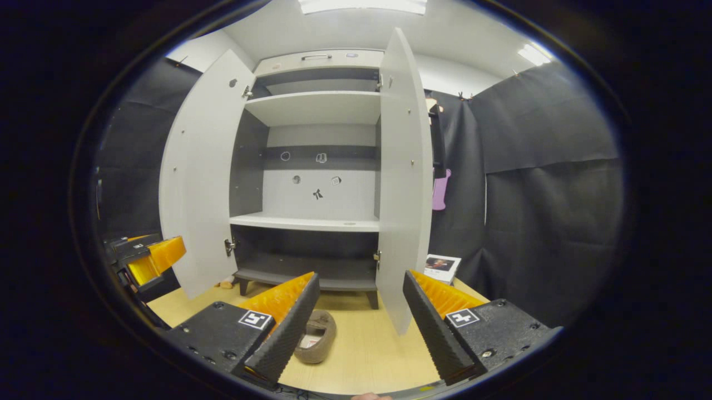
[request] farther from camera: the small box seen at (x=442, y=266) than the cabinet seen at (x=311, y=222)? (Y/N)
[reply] Y
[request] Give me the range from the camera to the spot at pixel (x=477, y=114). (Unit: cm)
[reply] about 124.5 centimeters
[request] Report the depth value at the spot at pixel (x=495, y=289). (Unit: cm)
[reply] about 91.3 centimeters
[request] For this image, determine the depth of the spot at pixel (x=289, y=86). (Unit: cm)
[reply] about 67.7 centimeters
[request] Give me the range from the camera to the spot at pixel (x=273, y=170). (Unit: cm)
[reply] about 81.8 centimeters
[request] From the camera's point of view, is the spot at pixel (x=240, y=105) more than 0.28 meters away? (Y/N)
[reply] Y
